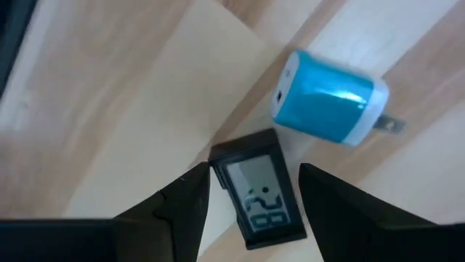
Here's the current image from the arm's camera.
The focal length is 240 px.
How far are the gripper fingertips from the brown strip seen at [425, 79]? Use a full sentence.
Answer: The Euclidean distance from the gripper fingertips to the brown strip seen at [425, 79] is 0.085 metres.
